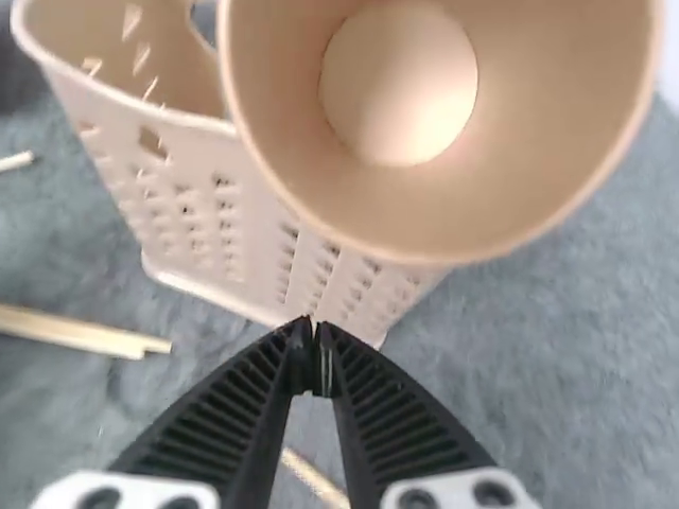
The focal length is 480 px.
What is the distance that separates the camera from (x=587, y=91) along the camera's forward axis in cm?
9.5

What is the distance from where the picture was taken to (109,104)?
5.30 inches

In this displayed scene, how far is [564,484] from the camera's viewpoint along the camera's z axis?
26.0cm

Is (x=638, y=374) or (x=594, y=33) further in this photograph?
(x=638, y=374)

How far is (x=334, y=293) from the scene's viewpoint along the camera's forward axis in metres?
0.205

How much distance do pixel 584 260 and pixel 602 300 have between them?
28 millimetres

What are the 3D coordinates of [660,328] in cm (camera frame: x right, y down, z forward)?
(19.8, 4.7, 30.6)

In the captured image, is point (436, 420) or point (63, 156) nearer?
point (436, 420)

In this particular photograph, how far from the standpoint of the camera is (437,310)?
284 millimetres

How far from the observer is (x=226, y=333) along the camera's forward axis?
0.257 meters

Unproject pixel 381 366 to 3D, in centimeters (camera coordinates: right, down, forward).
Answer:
(0.7, 2.5, 10.9)

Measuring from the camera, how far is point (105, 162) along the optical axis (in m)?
0.168

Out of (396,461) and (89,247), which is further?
(89,247)

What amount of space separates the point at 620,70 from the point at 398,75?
6.7 centimetres

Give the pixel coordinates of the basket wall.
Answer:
(213,223)

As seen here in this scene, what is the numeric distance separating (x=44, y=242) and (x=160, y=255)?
74 millimetres

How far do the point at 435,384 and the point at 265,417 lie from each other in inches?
7.46

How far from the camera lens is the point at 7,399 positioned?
0.749 ft
